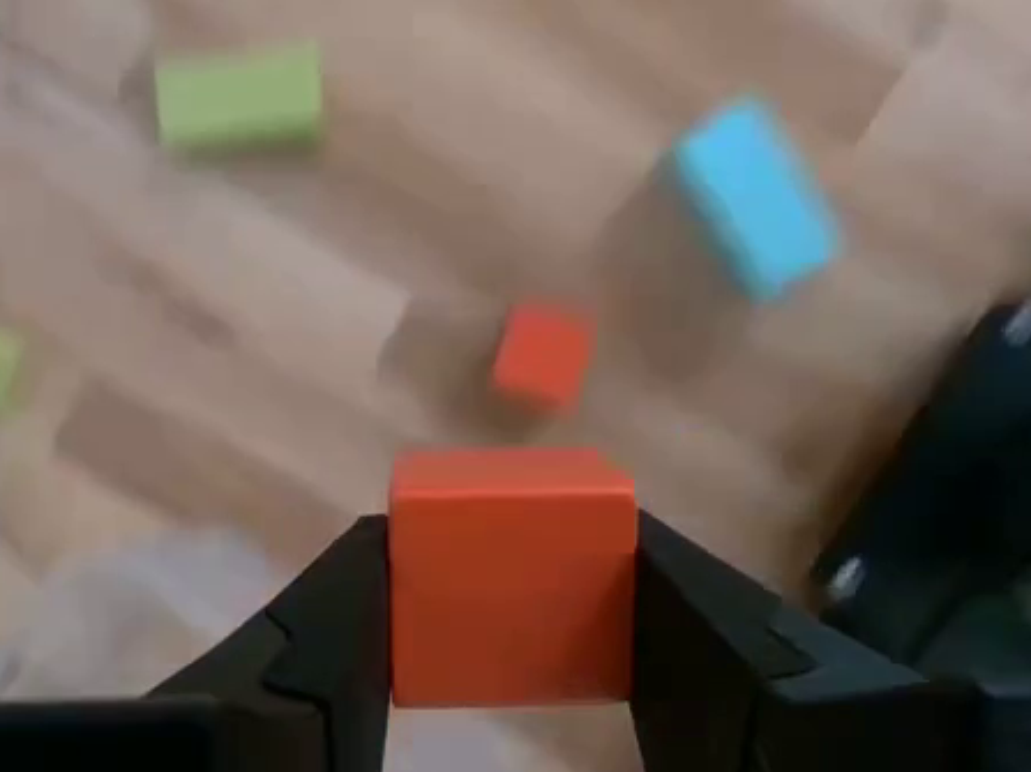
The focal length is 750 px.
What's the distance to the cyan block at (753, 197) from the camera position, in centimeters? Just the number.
25.2
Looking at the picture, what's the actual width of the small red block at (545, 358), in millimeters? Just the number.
32
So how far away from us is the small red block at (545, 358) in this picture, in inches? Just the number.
10.4
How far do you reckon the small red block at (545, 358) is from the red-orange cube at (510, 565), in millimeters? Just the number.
180
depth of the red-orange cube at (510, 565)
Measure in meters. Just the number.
0.091
